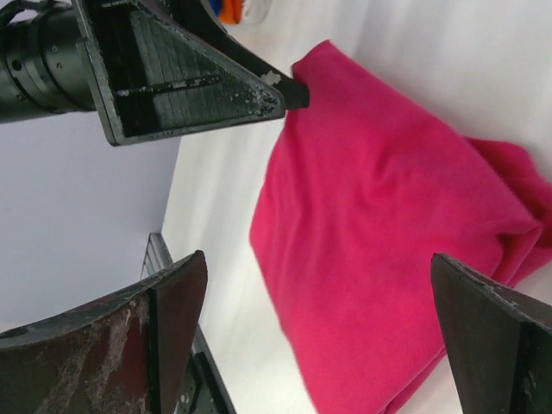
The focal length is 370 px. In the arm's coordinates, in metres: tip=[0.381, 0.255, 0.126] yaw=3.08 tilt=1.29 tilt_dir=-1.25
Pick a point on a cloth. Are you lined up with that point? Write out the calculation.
Cloth: pixel (390, 191)
Going straight down, the gripper lands at: (461, 272)
Error right in the image ≈ -0.020 m
Error up in the image ≈ 0.045 m
Image right, in the arm's axes = (cos(yaw), sin(yaw)) = (cos(3.08), sin(3.08)) = (-0.998, 0.062)
Image up, in the arm's axes = (-sin(yaw), cos(yaw)) = (-0.062, -0.998)
Move = error right · image right + error up · image up = -0.020 · (-0.998, 0.062) + 0.045 · (-0.062, -0.998) = (0.017, -0.046) m
New position = tip + move = (0.381, 0.255) + (0.017, -0.046) = (0.398, 0.209) m
Distance to move = √(0.017² + (-0.046)²) = 0.049 m
Lined up (within 0.02 m)? 0.049 ≥ 0.02, so no
